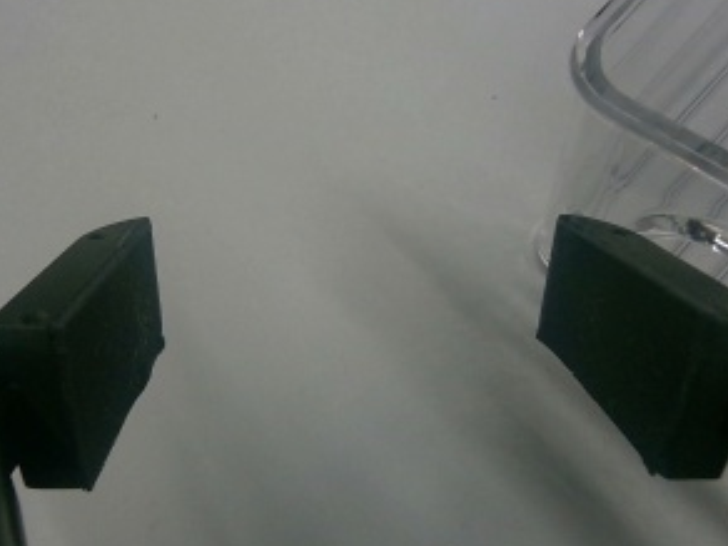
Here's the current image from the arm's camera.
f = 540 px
For this image, is the point at (x=676, y=425) less than 3.6cm away from the camera? nope
closest to cam between the point at (x=78, y=295) and the point at (x=18, y=263)? the point at (x=78, y=295)
Depth check: which is nearer the camera, the point at (x=158, y=1) or the point at (x=310, y=153)? the point at (x=310, y=153)
camera to the point at (x=163, y=387) distance pls
Use centimeters. 15.0cm
If I drew a straight line from the point at (x=78, y=295) to the point at (x=158, y=1), how long would it be? Use centimeters. 16.9cm
